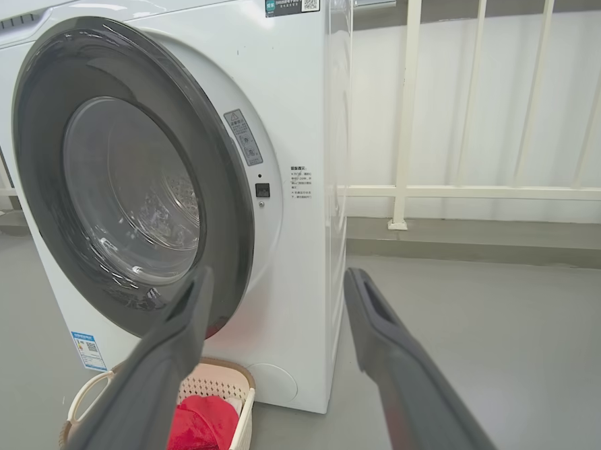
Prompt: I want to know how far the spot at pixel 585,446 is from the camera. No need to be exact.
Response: About 2ft.

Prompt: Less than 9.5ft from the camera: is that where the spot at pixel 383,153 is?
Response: Yes.

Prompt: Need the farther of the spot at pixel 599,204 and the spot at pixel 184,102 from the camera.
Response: The spot at pixel 599,204.

